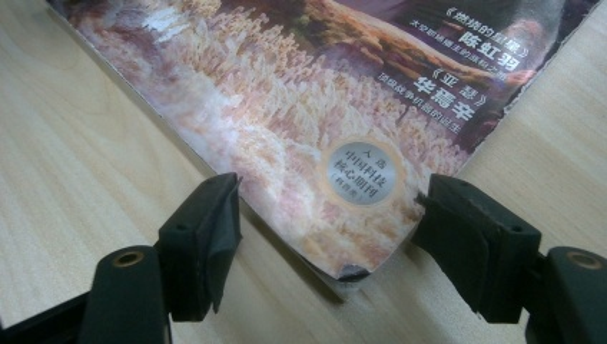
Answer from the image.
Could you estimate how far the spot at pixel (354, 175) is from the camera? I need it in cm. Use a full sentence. The spot at pixel (354, 175) appears at a camera distance of 9.5 cm.
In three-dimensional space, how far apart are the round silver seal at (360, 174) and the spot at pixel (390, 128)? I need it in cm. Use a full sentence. The 3D distance between the round silver seal at (360, 174) and the spot at pixel (390, 128) comes to 1.9 cm.
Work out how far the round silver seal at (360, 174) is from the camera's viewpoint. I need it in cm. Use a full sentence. The distance from the camera to the round silver seal at (360, 174) is 9.5 cm.
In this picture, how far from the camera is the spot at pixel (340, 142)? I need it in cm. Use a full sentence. The camera sees the spot at pixel (340, 142) at a depth of 9.9 cm.
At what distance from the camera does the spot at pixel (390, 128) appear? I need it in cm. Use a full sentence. The camera sees the spot at pixel (390, 128) at a depth of 10.1 cm.
